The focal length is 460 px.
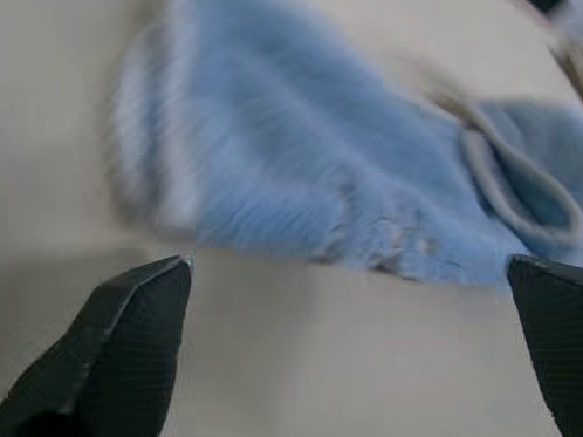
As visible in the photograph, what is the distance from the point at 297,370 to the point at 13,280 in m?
0.07

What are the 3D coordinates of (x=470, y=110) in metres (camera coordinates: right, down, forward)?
(0.102, -0.061, 0.260)

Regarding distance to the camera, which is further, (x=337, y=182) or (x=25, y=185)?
(x=337, y=182)

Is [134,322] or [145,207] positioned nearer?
[134,322]

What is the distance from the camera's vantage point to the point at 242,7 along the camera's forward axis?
0.15 m

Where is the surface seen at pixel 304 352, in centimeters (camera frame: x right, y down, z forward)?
(0.4, 3.6, 12.4)

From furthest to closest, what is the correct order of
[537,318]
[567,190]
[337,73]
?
[567,190], [337,73], [537,318]

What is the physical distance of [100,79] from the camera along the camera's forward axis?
126 mm

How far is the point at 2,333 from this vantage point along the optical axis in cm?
8.8

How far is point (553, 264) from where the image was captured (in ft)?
0.28

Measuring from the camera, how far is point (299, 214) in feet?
0.42

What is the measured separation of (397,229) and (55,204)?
9.9 centimetres

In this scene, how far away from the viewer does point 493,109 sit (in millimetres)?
260

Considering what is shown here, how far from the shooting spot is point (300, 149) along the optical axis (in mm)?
140

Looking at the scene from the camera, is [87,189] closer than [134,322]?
No

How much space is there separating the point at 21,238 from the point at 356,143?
111 millimetres

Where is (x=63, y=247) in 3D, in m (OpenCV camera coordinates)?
(-0.050, 0.007, 0.103)

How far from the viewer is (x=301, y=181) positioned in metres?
0.13

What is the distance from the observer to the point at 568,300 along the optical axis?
0.249 feet

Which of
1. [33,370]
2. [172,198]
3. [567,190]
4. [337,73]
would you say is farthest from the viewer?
[567,190]

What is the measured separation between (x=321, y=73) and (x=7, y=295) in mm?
121

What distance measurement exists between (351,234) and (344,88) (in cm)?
6.3

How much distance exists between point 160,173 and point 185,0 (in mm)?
61
